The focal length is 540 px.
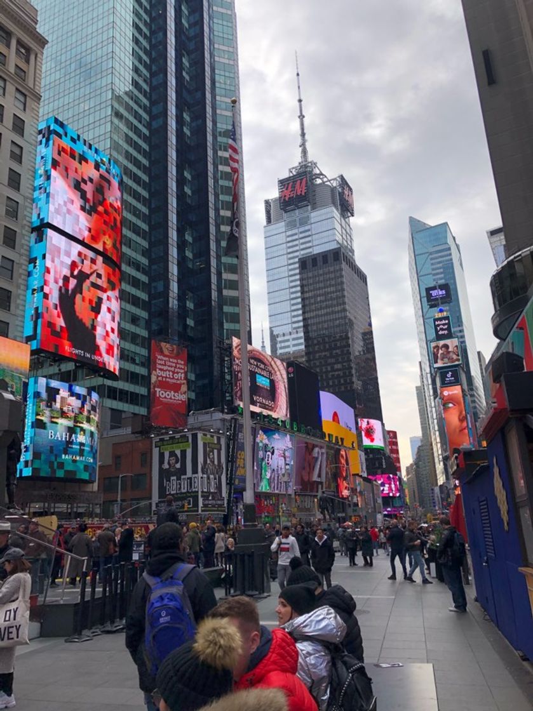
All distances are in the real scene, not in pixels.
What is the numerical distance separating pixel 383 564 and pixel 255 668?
23.7 metres

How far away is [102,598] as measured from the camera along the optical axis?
10.8 m

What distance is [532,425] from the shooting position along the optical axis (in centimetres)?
578

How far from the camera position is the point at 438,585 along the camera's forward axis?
15.7 metres

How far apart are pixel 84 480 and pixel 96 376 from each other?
16.1 metres

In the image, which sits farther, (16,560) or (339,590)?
(16,560)

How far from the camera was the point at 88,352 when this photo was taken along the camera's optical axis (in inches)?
1932

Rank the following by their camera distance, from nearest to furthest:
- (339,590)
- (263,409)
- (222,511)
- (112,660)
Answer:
(339,590)
(112,660)
(222,511)
(263,409)

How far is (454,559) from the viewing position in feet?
36.2

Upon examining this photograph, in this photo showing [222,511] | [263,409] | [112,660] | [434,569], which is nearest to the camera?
[112,660]

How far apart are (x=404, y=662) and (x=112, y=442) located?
192ft

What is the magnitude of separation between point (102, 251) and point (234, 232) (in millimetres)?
39834

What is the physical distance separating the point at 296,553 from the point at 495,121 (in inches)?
1482

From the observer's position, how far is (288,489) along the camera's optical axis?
6556cm

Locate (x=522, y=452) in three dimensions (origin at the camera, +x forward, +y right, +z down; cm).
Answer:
(612, 291, 110)

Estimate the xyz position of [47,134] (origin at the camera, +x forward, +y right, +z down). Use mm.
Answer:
(50719, -20612, -20822)

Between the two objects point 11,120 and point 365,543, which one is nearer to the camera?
point 365,543

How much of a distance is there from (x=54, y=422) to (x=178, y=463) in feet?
38.0

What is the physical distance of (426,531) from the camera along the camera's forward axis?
25.7 m

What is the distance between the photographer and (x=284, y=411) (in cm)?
6725

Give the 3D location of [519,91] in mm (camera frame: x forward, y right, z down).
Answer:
(38719, 18251, -19006)

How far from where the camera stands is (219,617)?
2.76 m

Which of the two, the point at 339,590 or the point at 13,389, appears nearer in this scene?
the point at 339,590
